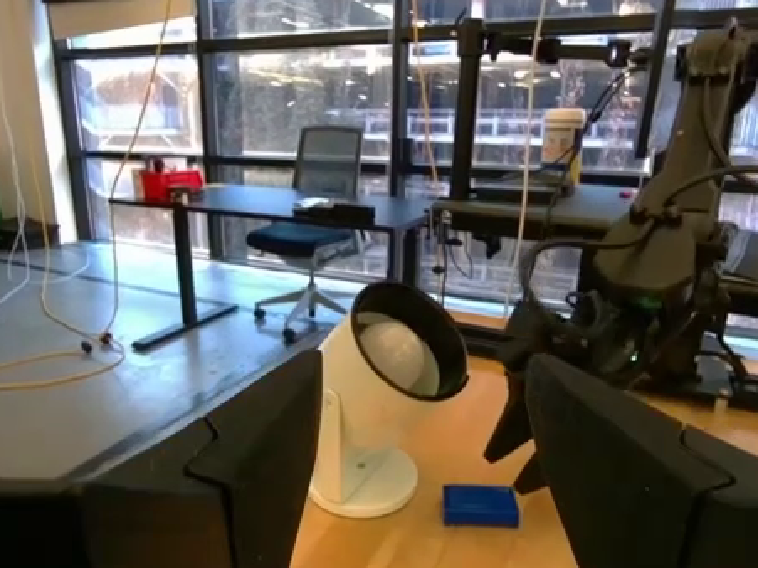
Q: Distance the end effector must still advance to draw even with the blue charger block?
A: The blue charger block is 0.27 m ahead.
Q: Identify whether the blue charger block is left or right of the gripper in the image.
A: That's right.
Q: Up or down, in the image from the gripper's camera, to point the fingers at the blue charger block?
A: Down, in the image.
